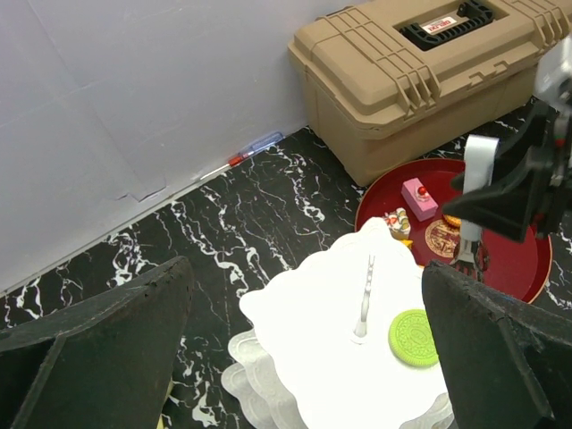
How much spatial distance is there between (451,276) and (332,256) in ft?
0.712

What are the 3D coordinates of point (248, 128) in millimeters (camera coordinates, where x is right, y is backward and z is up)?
(-69, -744, 164)

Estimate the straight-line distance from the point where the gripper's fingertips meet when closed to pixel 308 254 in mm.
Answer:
485

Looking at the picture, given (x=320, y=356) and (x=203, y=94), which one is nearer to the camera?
(x=320, y=356)

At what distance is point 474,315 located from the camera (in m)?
0.099

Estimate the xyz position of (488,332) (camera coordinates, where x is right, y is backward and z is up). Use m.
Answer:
(0.050, -0.091, -0.029)

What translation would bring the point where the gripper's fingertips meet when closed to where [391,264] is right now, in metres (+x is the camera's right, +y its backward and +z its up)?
(0.083, -0.174, -0.023)

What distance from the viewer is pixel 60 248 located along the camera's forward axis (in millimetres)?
675

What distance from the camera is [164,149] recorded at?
678 millimetres

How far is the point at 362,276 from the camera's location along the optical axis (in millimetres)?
324

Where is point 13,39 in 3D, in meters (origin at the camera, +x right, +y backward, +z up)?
(-0.316, -0.470, 0.204)

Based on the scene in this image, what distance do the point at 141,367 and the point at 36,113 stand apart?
0.544 m

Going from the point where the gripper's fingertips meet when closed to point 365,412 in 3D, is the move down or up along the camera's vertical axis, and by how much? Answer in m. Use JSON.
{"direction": "down", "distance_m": 0.120}

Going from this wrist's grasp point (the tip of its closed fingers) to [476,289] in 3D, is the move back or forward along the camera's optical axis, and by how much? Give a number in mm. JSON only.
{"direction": "back", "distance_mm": 46}

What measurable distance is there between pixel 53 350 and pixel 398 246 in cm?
29.2

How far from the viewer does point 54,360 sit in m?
0.073

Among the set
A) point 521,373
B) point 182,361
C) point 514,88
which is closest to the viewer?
point 521,373

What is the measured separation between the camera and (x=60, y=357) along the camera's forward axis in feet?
0.245

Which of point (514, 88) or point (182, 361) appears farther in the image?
point (514, 88)

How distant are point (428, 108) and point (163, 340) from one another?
1.719 feet

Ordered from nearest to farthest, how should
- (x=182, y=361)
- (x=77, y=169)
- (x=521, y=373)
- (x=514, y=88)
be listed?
(x=521, y=373) < (x=182, y=361) < (x=77, y=169) < (x=514, y=88)

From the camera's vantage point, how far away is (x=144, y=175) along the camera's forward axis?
2.272ft

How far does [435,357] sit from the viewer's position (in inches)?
10.92

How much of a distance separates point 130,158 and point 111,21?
0.217 m

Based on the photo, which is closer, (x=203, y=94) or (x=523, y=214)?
(x=523, y=214)

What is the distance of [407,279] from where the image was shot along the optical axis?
0.315 m

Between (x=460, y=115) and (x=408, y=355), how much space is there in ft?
1.666
